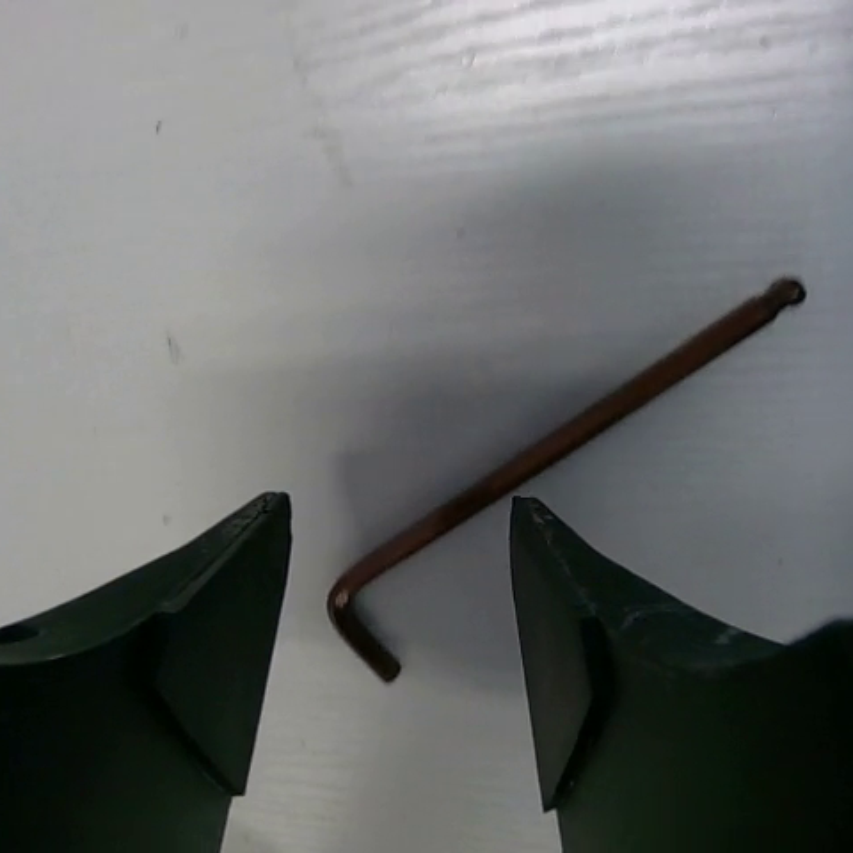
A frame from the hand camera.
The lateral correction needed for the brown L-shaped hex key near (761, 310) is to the right.
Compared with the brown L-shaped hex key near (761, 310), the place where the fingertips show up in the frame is lower.
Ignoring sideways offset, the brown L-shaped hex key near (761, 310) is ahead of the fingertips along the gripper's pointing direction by 3.1cm.
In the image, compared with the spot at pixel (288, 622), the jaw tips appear higher.
